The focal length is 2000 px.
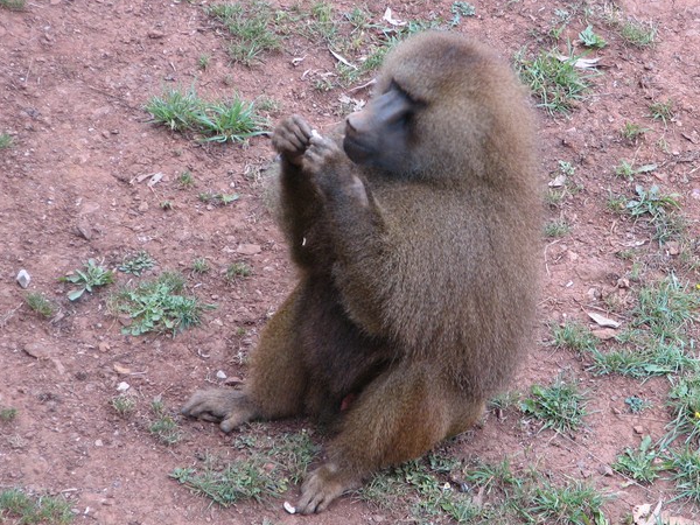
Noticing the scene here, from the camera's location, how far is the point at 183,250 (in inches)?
485

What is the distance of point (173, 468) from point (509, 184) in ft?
7.20

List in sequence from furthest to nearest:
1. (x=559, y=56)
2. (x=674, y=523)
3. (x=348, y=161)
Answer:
(x=559, y=56) → (x=674, y=523) → (x=348, y=161)

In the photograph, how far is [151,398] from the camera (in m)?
10.6

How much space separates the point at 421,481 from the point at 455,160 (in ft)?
7.12

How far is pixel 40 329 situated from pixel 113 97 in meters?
3.11

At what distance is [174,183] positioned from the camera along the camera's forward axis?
508 inches

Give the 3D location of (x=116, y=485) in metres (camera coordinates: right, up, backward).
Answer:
(-1.11, -1.06, -9.46)

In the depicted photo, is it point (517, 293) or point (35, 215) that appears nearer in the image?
point (517, 293)

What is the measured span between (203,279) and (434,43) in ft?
11.4

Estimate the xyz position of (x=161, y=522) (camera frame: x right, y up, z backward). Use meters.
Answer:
(-0.87, -1.20, -9.26)

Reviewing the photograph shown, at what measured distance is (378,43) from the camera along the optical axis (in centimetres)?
1514

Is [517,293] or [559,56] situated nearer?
[517,293]

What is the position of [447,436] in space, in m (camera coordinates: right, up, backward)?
(0.52, -0.93, -10.71)

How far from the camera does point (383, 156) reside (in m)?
8.99

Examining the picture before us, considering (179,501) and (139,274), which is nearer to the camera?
(179,501)

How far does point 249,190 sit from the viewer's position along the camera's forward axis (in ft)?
43.3

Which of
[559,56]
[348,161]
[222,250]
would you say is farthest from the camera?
[559,56]

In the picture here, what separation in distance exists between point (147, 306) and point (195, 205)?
1628mm

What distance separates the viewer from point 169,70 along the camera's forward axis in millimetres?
14076

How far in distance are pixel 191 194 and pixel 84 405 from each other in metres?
3.01

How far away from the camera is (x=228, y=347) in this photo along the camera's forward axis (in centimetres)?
1155

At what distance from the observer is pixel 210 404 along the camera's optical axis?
10.6 meters
